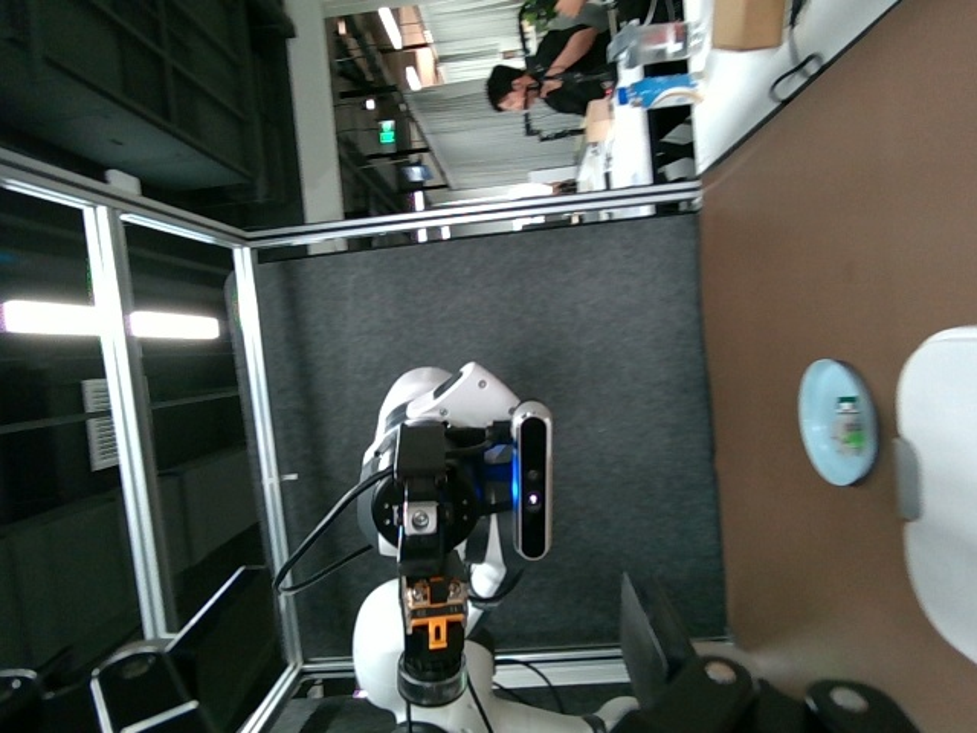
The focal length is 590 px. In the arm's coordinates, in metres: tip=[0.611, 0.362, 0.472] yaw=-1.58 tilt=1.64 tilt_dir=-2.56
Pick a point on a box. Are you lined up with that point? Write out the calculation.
Box: at (944, 504)
Going straight down, the gripper lands: right of the picture
Offset right in the picture ≈ 0.243 m, after correcting for the viewing angle (in raw pixels, the point is left of the landing spot)
Offset up in the picture ≈ -0.169 m
Picture right, in the arm's axes = (cos(yaw), sin(yaw)) = (cos(-1.58), sin(-1.58)) = (-0.009, -1.000)
Picture up, in the arm's axes = (-sin(yaw), cos(yaw)) = (1.000, -0.009)
Move = offset right × picture right + offset up × picture up = 0.243 × (-0.009, -1.000) + (-0.169) × (1.000, -0.009) = (-0.171, -0.241) m
Goal = tip + move = (0.611, 0.362) + (-0.171, -0.241) = (0.440, 0.121) m
Length of the move = √((-0.171)² + (-0.241)²) = 0.296 m
Lined up (within 0.02 m)? 0.296 ≥ 0.02, so no
